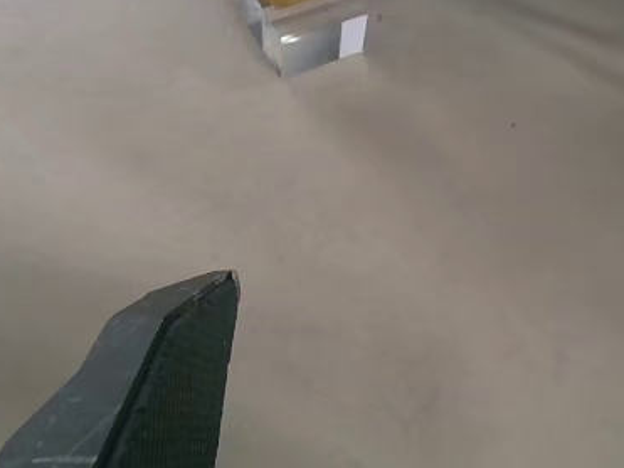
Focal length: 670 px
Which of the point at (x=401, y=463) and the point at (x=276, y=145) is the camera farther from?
the point at (x=276, y=145)

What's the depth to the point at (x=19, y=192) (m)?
0.182 m

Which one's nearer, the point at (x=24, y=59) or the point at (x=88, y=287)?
the point at (x=88, y=287)

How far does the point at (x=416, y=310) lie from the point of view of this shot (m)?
0.175 m

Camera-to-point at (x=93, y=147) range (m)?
0.191 m

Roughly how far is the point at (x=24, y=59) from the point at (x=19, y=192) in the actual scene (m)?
0.046 m

